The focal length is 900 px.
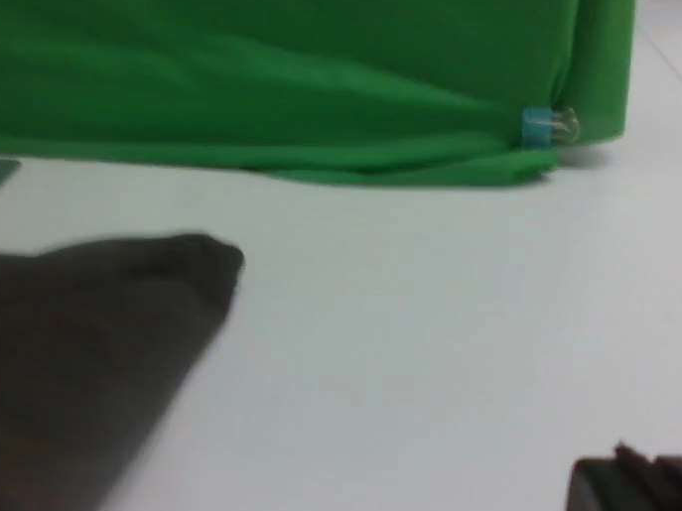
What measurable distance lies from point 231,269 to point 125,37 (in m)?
0.238

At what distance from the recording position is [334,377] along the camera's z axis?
0.465 m

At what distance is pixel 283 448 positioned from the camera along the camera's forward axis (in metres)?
0.413

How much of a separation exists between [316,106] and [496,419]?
325 mm

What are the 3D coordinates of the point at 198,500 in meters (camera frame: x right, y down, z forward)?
(-0.061, 0.105, 0.381)

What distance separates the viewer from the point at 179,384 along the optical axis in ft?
1.488

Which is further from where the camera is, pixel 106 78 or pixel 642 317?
pixel 106 78

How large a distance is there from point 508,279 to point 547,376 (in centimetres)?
10.2

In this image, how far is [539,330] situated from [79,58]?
40.2 centimetres

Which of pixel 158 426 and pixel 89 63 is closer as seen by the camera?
pixel 158 426

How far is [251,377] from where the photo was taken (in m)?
0.462

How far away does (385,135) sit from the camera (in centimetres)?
69.2

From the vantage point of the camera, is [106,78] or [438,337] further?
[106,78]

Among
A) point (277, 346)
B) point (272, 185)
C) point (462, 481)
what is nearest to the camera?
point (462, 481)

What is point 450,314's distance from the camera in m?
0.524

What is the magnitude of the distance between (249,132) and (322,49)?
0.084m

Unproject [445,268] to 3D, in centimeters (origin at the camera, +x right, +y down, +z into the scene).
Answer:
(6.6, 0.8, 57.4)

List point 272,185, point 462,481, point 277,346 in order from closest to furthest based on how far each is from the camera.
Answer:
point 462,481 < point 277,346 < point 272,185

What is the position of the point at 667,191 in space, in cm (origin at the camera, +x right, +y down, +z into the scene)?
(24.5, -4.7, 69.1)

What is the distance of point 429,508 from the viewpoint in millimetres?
383

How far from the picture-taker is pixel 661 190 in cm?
69.5

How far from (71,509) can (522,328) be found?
10.64 inches

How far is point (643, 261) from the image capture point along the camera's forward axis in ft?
1.937
